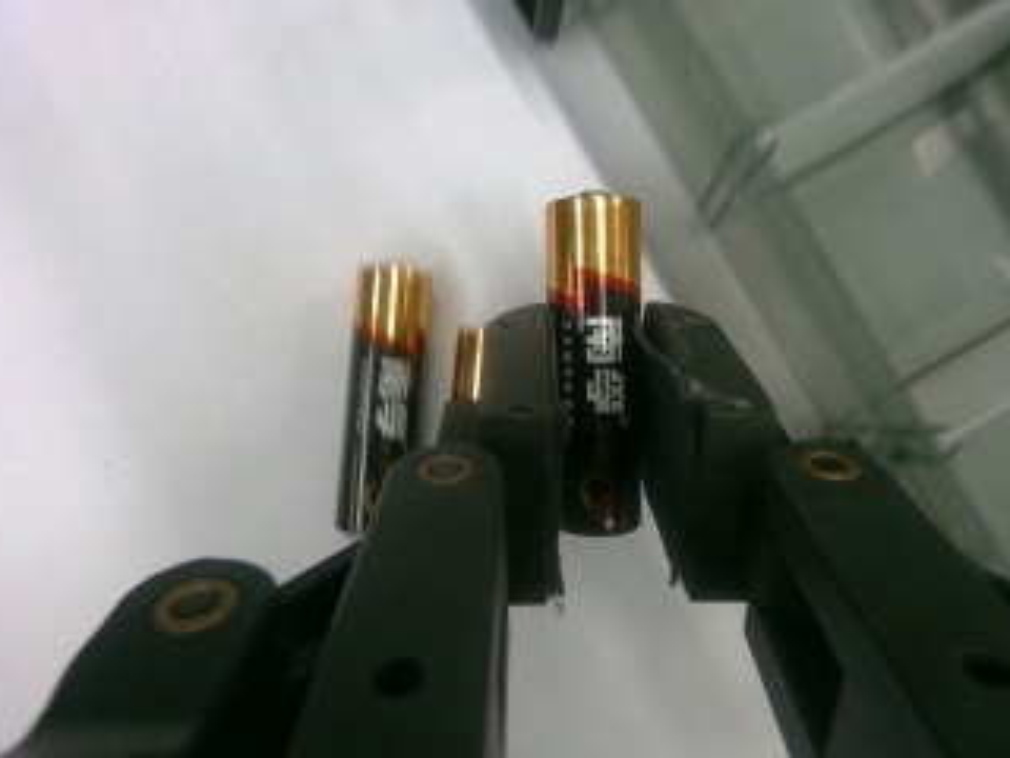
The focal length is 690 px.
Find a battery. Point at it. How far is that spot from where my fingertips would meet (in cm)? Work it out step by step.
Where the fingertips would meet: at (599, 418), depth ≈ 11.2 cm
Battery: at (396, 292), depth ≈ 12.6 cm
Ahead = object depth − fingertip depth = 12.6 − 11.2 = 1.4 cm
Right of the fingertips ≈ -3.6 cm
Down from the fingertips ≈ -2.2 cm
Straight-line distance = √(ahead² + right² + down²) = √(1.4² + (-3.6)² + (-2.2)²) = 4.4 cm
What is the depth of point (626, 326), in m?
0.091
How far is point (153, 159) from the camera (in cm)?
14.1
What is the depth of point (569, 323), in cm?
9.0
